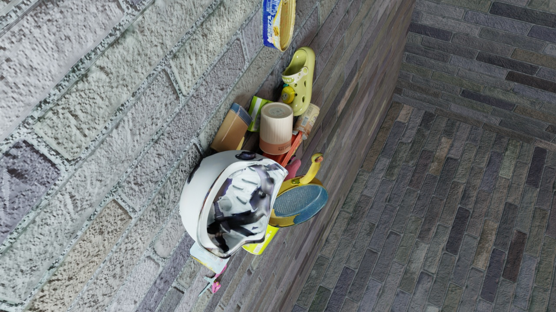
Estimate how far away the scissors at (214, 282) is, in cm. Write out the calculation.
Opposite edges: (227, 263), (198, 296)
Real size across the line of sight ≈ 12.7 cm
Size in pixels = √((227 − 198)² + (296 − 263)²) = 44 px
Focal length ≈ 400 px
Distance = focal length × real size ÷ size in pixels = 400 × 12.7 ÷ 44 = 115.5 cm
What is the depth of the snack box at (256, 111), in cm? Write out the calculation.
Opposite edges: (263, 98), (248, 130)
Real size across the line of sight ≈ 9.1 cm
Size in pixels = √((263 − 248)² + (130 − 98)²) = 35 px
Distance = focal length × real size ÷ size in pixels = 400 × 9.1 ÷ 35 = 104.0 cm
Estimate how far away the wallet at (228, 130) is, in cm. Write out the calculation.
Opposite edges: (241, 105), (217, 152)
Real size across the line of sight ≈ 11.7 cm
Size in pixels = √((241 − 217)² + (152 − 105)²) = 53 px
Distance = focal length × real size ÷ size in pixels = 400 × 11.7 ÷ 53 = 88.3 cm
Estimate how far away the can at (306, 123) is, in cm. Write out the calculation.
Opposite edges: (318, 106), (302, 139)
Real size across the line of sight ≈ 12.2 cm
Size in pixels = √((318 − 302)² + (139 − 106)²) = 37 px
Distance = focal length × real size ÷ size in pixels = 400 × 12.2 ÷ 37 = 131.9 cm
